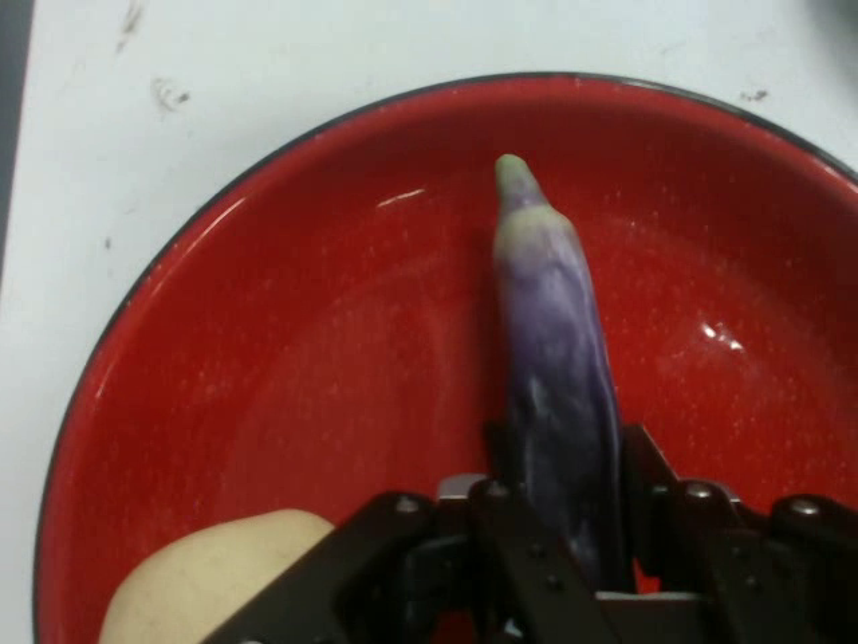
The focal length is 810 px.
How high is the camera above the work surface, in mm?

225 mm.

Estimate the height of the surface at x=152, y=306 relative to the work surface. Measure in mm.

29 mm.

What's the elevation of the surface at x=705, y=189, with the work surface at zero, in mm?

18 mm.

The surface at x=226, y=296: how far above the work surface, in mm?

15 mm.

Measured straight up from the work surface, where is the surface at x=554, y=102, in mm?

29 mm.

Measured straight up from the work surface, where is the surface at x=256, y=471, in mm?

0 mm.

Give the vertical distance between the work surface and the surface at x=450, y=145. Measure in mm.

21 mm.

